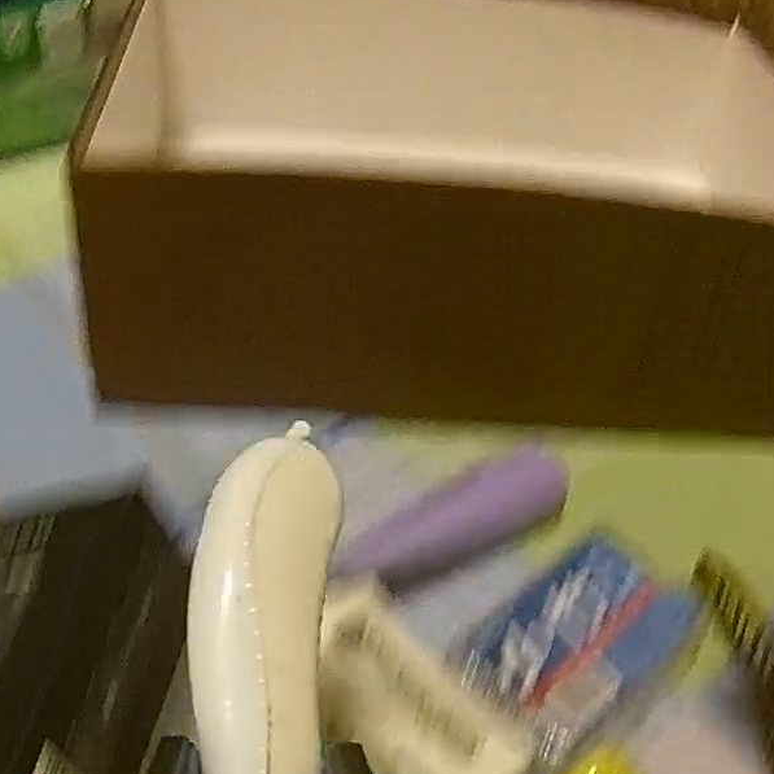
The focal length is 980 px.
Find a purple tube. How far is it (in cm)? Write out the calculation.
Pixel: (504, 495)
Edges: (432, 490), (468, 560)
Apparent size = sqrt((468 - 432)^2 + (560 - 490)^2) = 79 px
Physical size: about 2.8 cm
Distance = focal length * physical size / apparent size = 980 * 2.8 / 79 = 34.7 cm
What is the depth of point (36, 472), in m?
0.364
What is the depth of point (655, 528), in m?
0.355
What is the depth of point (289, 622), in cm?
13.3
